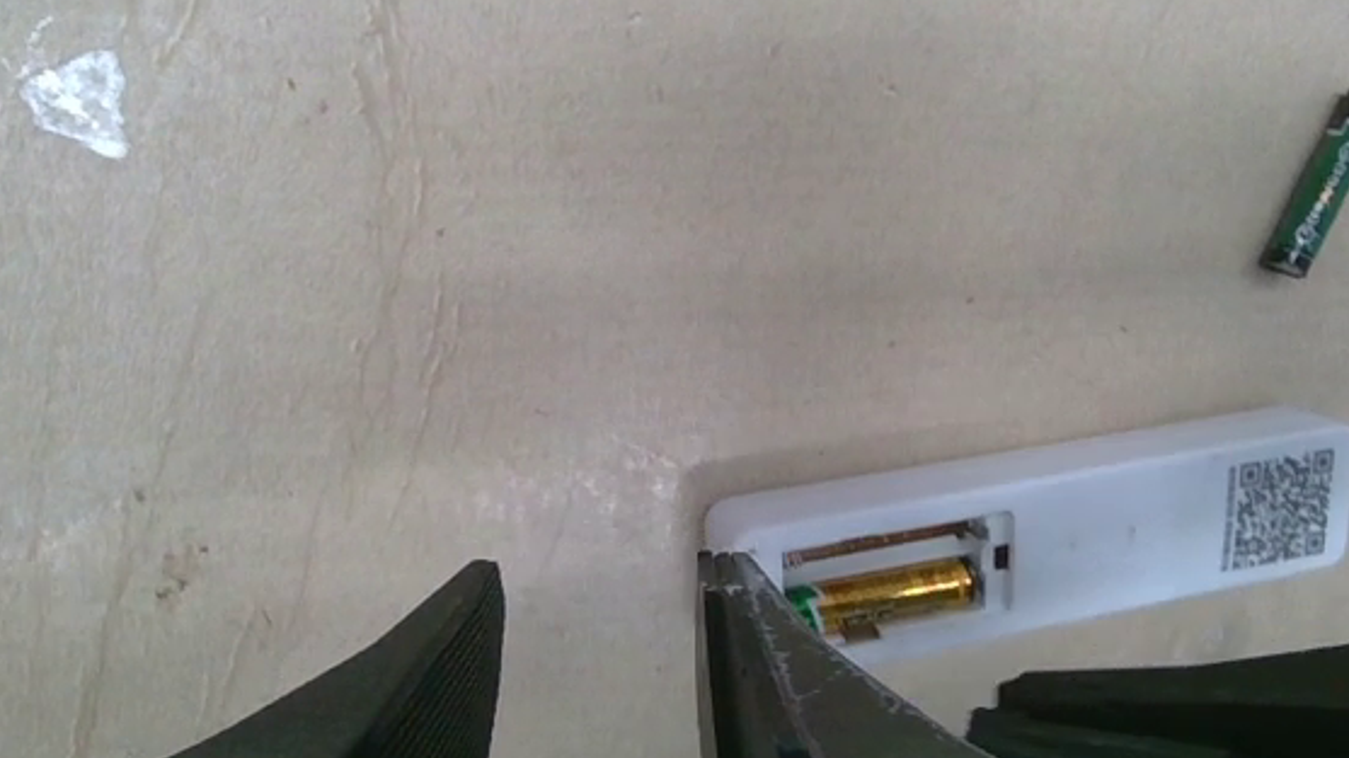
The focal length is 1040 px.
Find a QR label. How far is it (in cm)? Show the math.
Pixel: (1275, 485)
Edge pixels: (1274, 562), (1283, 455)
Apparent size = √((1283 - 1274)² + (562 - 455)²) = 107 px
Actual size ≈ 2.5 cm
Distance from the camera = focal length · actual size / apparent size = 1040 · 2.5 / 107 = 24.3 cm
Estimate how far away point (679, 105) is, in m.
0.20
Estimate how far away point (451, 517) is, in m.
0.21
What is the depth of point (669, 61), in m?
0.20
